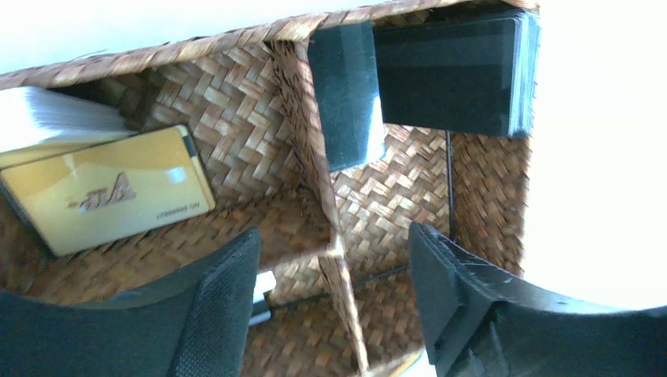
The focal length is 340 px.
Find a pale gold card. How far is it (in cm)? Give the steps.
Position in the image: (107, 192)
Opposite edges: (94, 147), (122, 237)
Apparent size = √((122 - 94)² + (237 - 147)²) = 94 px
True size ≈ 5.4 cm
Distance = focal length · true size / apparent size = 340 · 5.4 / 94 = 19.5 cm
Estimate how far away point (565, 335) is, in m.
0.052
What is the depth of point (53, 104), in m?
0.108
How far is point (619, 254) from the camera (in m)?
0.378
